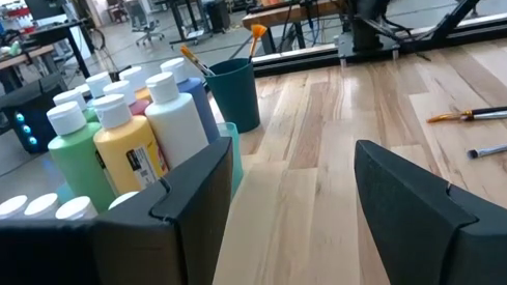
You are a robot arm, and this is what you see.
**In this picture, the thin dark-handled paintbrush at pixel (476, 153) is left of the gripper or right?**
right

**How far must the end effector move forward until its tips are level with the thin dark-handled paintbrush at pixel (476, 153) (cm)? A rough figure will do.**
19 cm

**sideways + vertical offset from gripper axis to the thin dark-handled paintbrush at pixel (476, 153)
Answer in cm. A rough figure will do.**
right by 19 cm, down by 10 cm

